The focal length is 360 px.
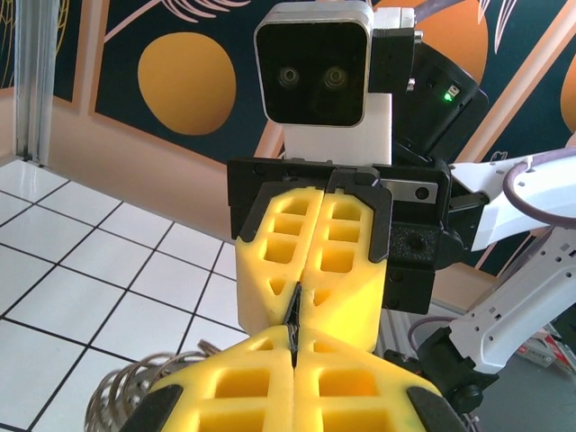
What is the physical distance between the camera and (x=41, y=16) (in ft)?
1.885

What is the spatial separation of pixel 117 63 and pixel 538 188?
2.142ft

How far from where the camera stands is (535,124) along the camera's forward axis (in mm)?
623

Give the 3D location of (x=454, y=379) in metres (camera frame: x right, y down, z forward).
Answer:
(0.208, 0.200, 0.438)

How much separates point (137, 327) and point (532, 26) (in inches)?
28.83

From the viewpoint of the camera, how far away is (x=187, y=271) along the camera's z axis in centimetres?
58.0

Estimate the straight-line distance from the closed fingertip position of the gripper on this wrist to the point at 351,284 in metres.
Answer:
0.025

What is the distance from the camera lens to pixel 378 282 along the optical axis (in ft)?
0.357

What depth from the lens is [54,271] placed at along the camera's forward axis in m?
0.478

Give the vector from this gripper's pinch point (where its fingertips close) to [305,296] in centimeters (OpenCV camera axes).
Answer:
(0.4, -1.2, 0.9)

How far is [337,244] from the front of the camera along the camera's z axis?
0.119m

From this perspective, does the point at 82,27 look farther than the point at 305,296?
Yes

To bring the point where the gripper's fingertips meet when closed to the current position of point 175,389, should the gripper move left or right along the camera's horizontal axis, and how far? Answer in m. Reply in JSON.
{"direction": "left", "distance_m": 0.021}

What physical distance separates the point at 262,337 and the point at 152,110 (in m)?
0.665

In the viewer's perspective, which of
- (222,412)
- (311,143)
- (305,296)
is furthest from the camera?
(311,143)

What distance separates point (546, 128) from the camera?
62.5 centimetres

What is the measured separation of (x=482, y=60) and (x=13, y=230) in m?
0.768

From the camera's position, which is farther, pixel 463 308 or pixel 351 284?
pixel 463 308

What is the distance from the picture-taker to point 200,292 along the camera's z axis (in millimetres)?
556

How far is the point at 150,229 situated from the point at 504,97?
65.4 centimetres

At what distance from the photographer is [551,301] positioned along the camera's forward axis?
1.263 ft

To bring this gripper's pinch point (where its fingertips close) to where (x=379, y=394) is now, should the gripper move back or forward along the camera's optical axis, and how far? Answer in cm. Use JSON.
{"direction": "back", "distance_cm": 3.0}

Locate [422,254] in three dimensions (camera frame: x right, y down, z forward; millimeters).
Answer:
(63, 17, 163)

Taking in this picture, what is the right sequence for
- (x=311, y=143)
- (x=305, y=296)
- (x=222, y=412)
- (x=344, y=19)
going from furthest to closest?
(x=311, y=143) > (x=344, y=19) > (x=305, y=296) > (x=222, y=412)

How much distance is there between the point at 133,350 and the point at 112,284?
0.112 meters

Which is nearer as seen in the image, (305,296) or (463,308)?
(305,296)

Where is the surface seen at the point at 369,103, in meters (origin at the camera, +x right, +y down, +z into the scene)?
(0.034, -0.047, 0.146)
